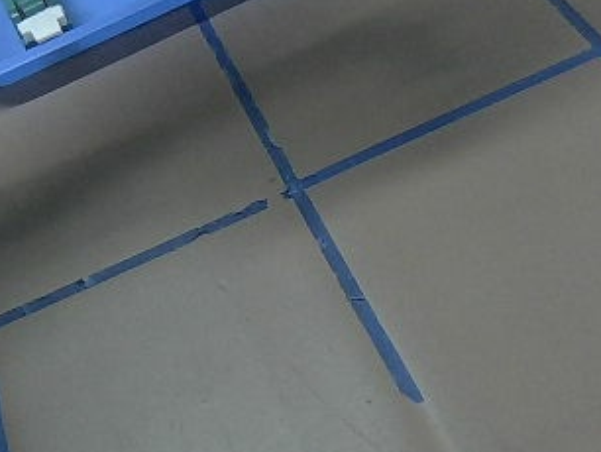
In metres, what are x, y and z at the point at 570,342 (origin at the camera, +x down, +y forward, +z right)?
(0.067, 0.523, 0.154)

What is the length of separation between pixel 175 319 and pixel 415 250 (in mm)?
160

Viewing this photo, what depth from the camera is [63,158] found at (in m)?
0.697

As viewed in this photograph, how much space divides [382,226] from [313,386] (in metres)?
0.121

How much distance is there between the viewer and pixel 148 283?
60.8 cm

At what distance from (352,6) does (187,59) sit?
0.450 ft

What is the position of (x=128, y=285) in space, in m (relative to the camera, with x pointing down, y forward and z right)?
(0.040, 0.612, -0.116)

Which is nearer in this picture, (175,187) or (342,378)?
(342,378)

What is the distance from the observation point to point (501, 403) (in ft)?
1.669

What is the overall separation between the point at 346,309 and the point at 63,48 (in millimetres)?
337

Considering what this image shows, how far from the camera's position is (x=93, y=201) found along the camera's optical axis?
66.4cm

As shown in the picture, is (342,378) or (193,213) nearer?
(342,378)

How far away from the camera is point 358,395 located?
0.528 meters

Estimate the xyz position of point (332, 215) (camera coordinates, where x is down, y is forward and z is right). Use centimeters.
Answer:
(-0.7, 61.3, 2.2)

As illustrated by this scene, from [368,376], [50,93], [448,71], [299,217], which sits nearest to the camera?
[368,376]

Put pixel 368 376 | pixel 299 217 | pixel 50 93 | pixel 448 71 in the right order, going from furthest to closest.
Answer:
1. pixel 50 93
2. pixel 448 71
3. pixel 299 217
4. pixel 368 376

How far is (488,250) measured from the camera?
1.874 feet

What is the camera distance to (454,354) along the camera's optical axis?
0.532 metres

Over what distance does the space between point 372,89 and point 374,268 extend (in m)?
0.158

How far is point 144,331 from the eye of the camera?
0.587 meters

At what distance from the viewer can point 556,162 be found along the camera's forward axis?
602mm

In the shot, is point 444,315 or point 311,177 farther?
point 311,177

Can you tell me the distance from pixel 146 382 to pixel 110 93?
26.9cm
